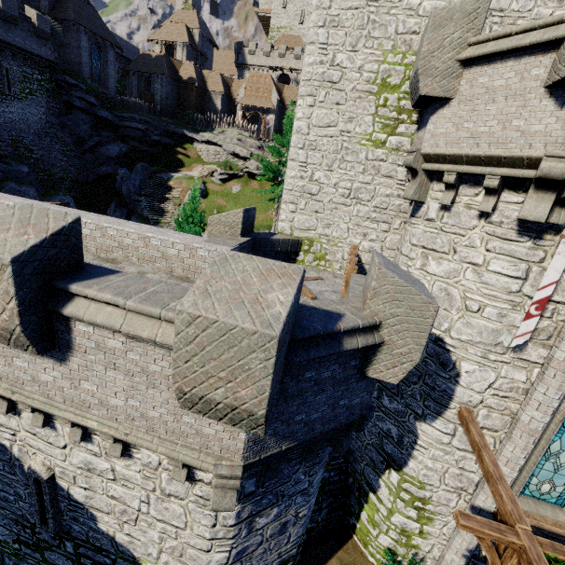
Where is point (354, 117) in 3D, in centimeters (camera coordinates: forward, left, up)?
(1008, -244, 560)

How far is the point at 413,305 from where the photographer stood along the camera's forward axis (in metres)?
5.38

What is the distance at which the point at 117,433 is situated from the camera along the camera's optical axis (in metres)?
5.70

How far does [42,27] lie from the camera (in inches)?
1116

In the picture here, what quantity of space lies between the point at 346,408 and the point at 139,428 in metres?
4.04

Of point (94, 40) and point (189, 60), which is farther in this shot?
point (189, 60)

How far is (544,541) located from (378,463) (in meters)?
5.93

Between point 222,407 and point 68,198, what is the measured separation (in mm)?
36682

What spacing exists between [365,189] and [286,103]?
147 feet

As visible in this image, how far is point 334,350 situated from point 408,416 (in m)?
6.61

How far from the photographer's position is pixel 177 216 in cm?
3301

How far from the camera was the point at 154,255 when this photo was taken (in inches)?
352

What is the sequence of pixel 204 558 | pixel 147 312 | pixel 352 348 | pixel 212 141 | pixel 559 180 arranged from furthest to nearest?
pixel 212 141
pixel 204 558
pixel 559 180
pixel 352 348
pixel 147 312

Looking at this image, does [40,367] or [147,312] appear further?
[40,367]

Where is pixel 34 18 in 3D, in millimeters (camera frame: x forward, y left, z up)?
(27774, 23249, 24739)

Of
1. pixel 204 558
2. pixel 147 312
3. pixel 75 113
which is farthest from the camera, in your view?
pixel 75 113

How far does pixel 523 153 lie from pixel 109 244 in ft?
36.2

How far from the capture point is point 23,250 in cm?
439

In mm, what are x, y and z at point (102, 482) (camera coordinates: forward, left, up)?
(6983, 4220, -4679)

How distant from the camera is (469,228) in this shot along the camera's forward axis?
7.94 m

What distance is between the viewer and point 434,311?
5326mm

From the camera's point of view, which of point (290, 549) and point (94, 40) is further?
point (94, 40)

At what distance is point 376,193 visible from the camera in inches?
418
